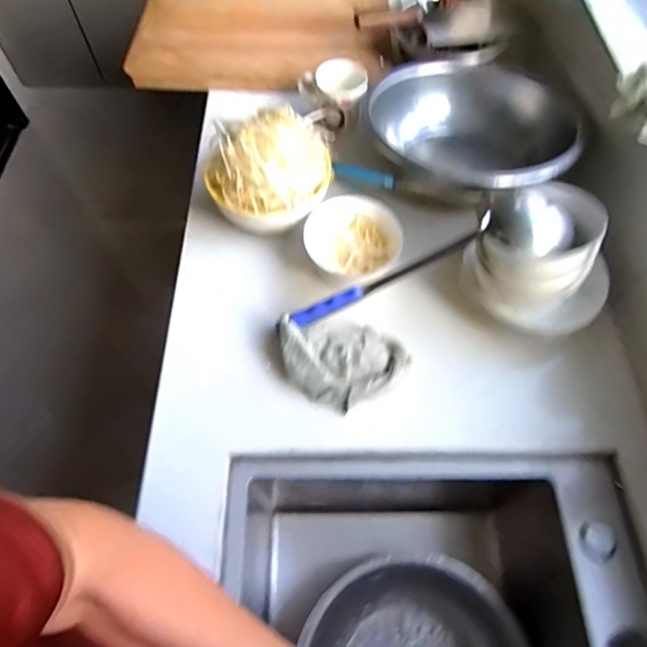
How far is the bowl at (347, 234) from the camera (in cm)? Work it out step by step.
Opposite edges: (302, 239), (403, 239)
Real size ~ 14.0 cm
Size in the image = 403 - 302 = 101 px
Focal length ~ 470 px
Distance = focal length * real size / size in the image = 470 * 14.0 / 101 = 65.1 cm
